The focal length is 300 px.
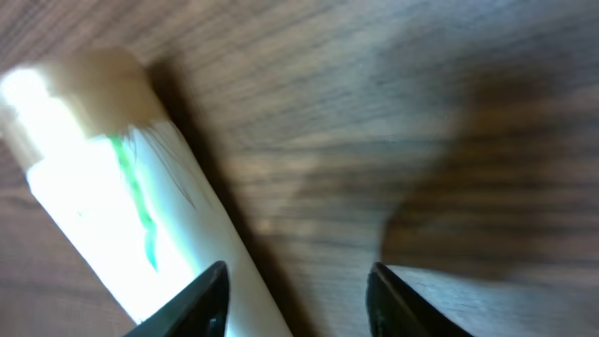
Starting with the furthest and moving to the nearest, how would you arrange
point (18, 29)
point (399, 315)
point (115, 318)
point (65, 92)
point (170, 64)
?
point (115, 318), point (18, 29), point (170, 64), point (65, 92), point (399, 315)

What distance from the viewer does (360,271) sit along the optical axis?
110 mm

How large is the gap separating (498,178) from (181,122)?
115 millimetres

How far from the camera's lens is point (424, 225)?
0.10 m

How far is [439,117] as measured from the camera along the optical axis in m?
0.09

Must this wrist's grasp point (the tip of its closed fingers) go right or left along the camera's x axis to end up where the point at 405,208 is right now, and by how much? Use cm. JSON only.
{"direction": "right", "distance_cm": 3.5}

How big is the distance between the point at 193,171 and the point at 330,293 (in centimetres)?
7.0

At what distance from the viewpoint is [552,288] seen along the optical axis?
3.37 inches

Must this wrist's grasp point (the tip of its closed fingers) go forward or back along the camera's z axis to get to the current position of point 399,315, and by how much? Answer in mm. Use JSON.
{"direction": "back", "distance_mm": 27}

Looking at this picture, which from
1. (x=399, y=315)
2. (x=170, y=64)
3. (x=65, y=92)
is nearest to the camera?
(x=399, y=315)

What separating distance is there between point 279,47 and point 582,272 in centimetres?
10.9

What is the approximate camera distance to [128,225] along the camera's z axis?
0.10 meters

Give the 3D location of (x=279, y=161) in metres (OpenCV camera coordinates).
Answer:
(-0.006, -0.002, 0.112)

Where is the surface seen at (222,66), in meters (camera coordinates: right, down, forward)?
(-0.027, -0.037, 0.112)

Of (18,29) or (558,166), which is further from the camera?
(18,29)

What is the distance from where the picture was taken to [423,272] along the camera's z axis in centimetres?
10.0

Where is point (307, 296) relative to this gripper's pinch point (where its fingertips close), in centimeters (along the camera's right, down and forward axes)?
(0.5, 1.8, 2.9)

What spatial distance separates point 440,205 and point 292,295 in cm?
7.1

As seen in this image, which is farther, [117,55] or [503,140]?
[117,55]

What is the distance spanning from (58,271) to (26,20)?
0.16m

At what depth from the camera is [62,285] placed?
0.700ft

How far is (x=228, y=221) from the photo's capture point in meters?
0.12

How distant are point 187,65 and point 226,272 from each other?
0.260 ft

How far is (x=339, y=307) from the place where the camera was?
0.12 metres

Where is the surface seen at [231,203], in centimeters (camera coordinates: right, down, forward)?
(-2.7, 1.5, 12.7)

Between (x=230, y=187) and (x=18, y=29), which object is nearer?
(x=230, y=187)

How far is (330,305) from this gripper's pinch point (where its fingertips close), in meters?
0.04
